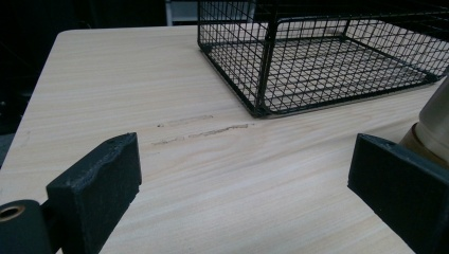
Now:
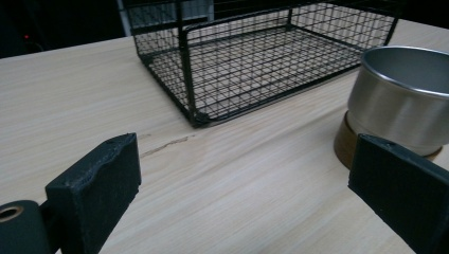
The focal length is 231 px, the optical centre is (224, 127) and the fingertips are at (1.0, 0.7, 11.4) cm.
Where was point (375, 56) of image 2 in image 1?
out of view
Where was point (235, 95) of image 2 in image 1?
[293, 94]
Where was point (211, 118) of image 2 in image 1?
[272, 110]
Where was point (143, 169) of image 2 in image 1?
[206, 147]
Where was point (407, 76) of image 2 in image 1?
out of view
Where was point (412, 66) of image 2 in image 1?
out of view
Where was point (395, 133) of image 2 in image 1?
out of view
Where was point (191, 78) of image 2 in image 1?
[267, 69]
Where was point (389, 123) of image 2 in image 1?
out of view
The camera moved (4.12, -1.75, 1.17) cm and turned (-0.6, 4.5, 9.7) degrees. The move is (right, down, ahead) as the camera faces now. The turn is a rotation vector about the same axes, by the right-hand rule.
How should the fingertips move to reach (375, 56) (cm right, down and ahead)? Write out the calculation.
Same point in image 1: out of view, so can't triangulate
Depth ≈ 18.1 cm
Right of the camera ≈ 12.0 cm
Down from the camera ≈ -5.6 cm
From the fingertips = (right, down, depth) - fingertips = (12.0, -5.6, 18.1) - (1.0, 0.7, 11.4) = (11.0, -6.3, 6.7) cm
Between the fingers? no
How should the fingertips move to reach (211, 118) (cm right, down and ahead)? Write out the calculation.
Same point in image 1: (272, 110)
Lens distortion: small
Corrected for the turn = (272, 110) rotated by (0.6, -4.5, -9.7) degrees = (250, 102)
Shift in x = 250 - 211 = 39 px
Pixels from centre = 250 - 224 = 26 px
Depth = (focal length · move right - pixels from centre · move ahead) / shift = (231 · 4.12 - 26 · 1.17) / 39 = (951.72 - 30.42) / 39 = 921.3 / 39 = 23.6 cm
Right of the camera = (x - centre x) · depth / focal length = (211 - 224) · 23.6 / 231 = -1.3 cm
Down from the camera = (y - centre y) · depth / focal length = (118 - 127) · 23.6 / 231 = -0.9 cm
From the fingertips = (right, down, depth) - fingertips = (-1.3, -0.9, 23.6) - (1.0, 0.7, 11.4) = (-2.3, -1.6, 12.2) cm
Between the fingers? no
